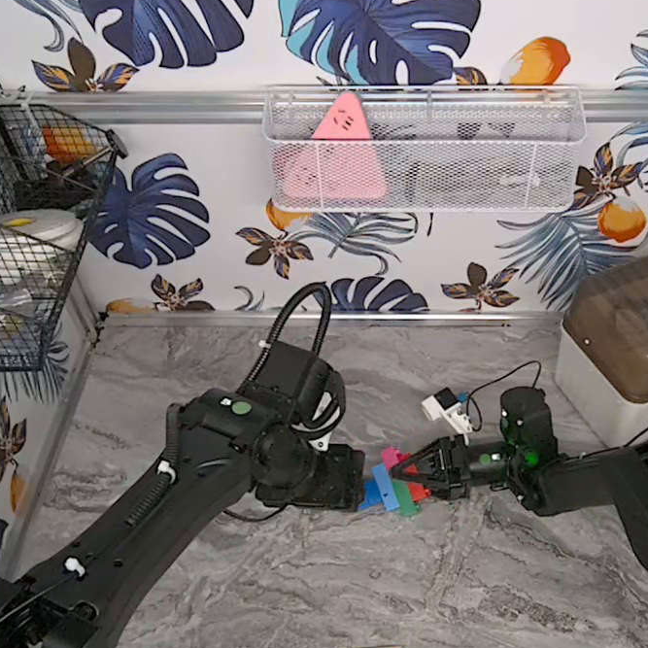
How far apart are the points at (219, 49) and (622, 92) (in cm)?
52.4
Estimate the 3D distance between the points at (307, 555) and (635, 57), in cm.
76.9
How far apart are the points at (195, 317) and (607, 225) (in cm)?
71.4
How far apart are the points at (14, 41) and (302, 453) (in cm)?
65.2
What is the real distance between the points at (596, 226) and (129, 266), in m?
0.760
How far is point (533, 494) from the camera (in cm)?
90.4
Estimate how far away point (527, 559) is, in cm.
96.6
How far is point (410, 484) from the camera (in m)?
0.968
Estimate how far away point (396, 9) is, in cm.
86.2
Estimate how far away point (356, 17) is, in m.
0.882
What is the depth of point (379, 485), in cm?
97.1
